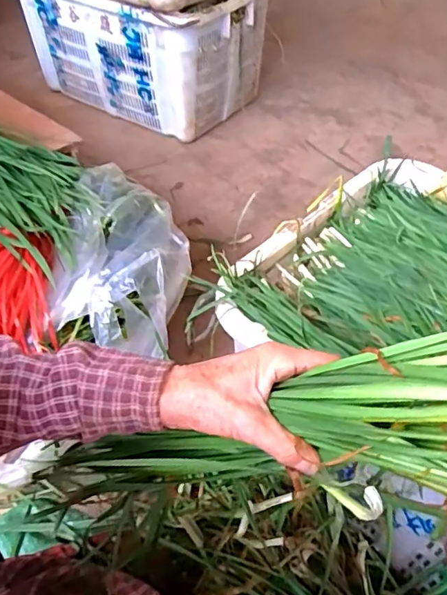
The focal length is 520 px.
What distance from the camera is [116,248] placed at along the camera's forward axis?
35.44 inches

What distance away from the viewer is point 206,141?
155.5cm

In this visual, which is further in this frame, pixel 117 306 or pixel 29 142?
pixel 29 142

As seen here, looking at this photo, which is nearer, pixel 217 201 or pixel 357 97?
pixel 217 201

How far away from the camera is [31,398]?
360 mm

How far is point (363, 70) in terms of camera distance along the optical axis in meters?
1.919

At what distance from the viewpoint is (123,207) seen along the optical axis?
0.896m

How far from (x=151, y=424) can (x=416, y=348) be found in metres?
0.183

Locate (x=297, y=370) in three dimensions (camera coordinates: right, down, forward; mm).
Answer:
(52, 50, 350)

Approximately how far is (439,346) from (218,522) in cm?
36.1

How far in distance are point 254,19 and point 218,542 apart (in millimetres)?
1382

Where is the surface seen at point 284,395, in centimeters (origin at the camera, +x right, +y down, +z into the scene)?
(4.2, 6.7, 34.5)

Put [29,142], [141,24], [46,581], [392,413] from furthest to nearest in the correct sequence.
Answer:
[141,24], [29,142], [46,581], [392,413]

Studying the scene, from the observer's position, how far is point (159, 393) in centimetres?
34.8

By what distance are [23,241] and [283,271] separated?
0.429m

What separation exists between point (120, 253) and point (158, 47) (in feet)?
2.433

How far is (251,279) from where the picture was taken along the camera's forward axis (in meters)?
0.640

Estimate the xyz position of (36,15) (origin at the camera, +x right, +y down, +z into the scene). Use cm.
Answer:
(-51.6, -78.5, 148.1)

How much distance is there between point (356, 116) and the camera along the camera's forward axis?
1.703 m

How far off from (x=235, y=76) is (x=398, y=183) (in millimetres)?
844

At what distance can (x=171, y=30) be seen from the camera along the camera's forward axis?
4.219ft

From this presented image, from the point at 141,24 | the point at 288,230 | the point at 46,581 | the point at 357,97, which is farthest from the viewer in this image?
the point at 357,97
